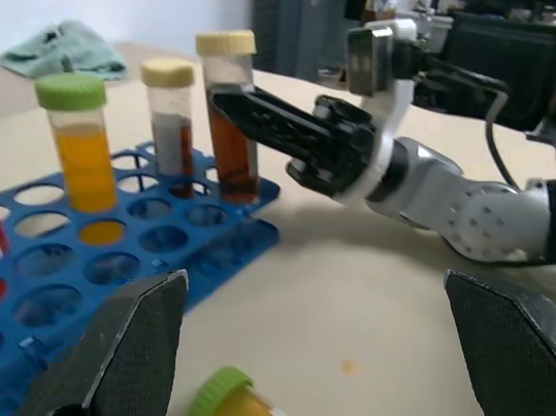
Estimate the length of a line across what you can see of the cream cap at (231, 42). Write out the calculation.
True size ≈ 3.3 cm
Edges: (196, 42), (255, 42)
Apparent size = 255 - 196 = 59 px
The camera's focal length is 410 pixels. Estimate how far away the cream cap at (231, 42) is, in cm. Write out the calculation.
Distance from the camera = focal length · true size / apparent size = 410 · 3.3 / 59 = 22.9 cm
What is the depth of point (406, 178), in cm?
28.2
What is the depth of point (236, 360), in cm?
21.4
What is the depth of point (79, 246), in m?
0.214
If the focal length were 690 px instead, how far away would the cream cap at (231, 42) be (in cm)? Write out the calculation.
Distance from the camera = focal length · true size / apparent size = 690 · 3.3 / 59 = 38.6 cm
